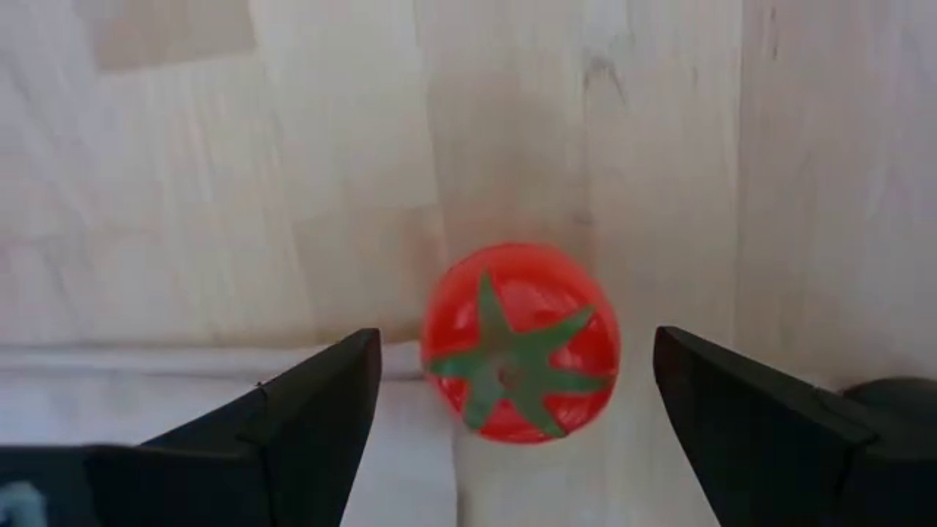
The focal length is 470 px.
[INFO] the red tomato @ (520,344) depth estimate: 12 cm
